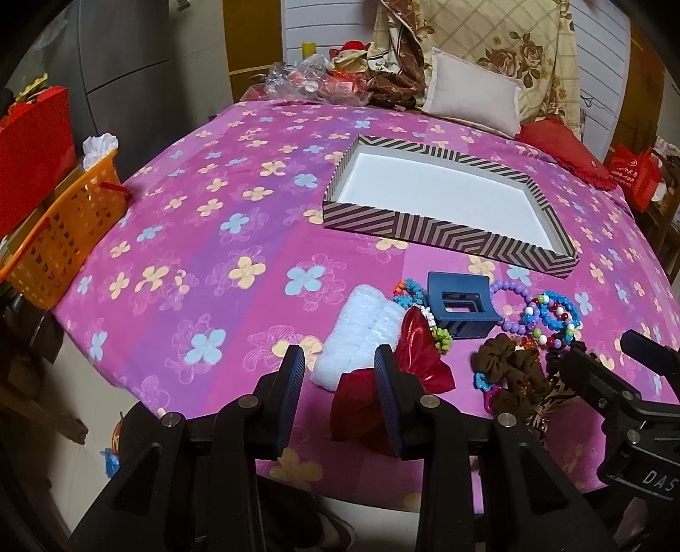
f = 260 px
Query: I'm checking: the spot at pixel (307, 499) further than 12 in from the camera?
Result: No
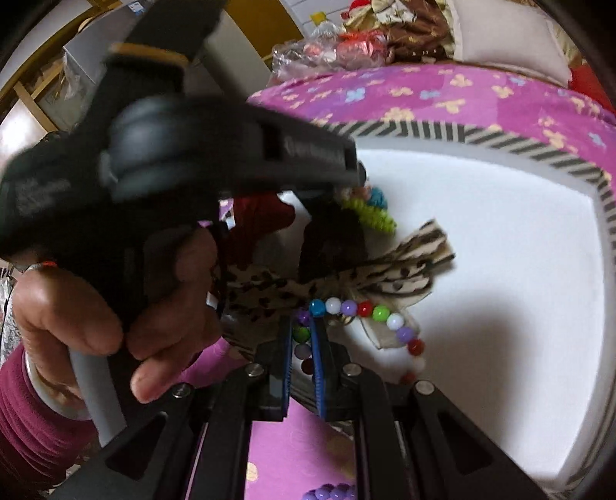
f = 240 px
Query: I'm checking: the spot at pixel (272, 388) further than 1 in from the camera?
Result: Yes
